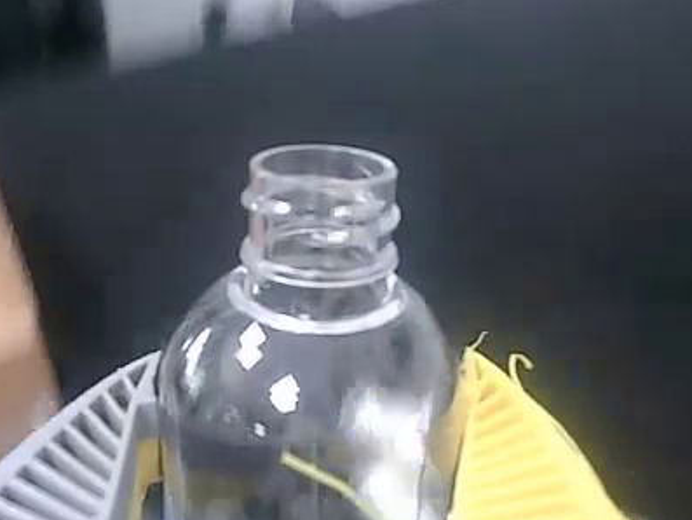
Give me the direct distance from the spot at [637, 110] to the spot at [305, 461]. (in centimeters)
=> 38.4 centimeters
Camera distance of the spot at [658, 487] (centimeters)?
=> 25.7 centimeters
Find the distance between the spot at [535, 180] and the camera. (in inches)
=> 15.2 inches
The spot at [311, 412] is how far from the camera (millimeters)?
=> 103 millimeters
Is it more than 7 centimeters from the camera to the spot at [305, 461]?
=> yes
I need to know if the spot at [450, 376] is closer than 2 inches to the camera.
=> no
